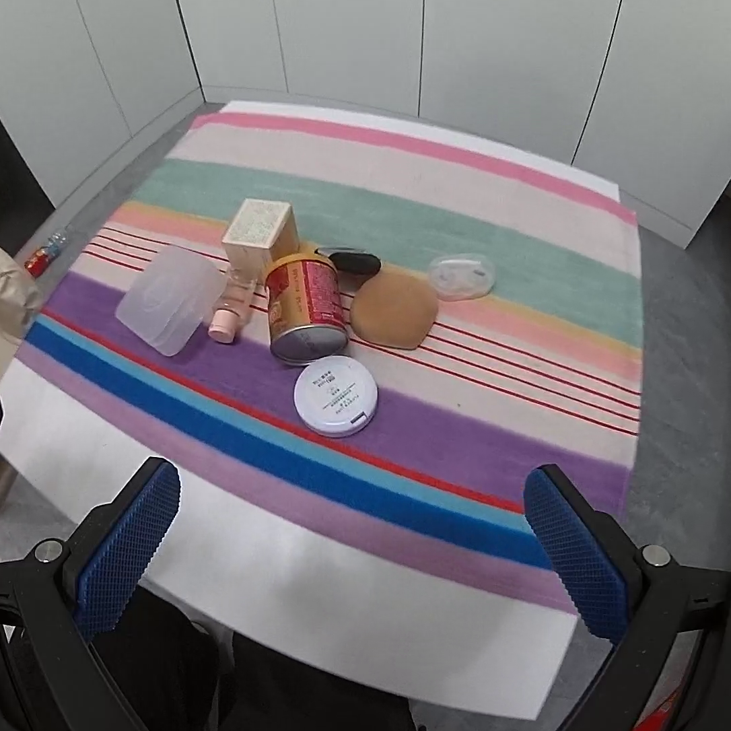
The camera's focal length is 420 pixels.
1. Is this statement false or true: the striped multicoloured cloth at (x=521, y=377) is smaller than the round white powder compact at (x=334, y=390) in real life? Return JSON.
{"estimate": "false"}
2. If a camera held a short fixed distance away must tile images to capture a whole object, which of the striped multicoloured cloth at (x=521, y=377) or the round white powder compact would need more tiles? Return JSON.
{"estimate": "the striped multicoloured cloth"}
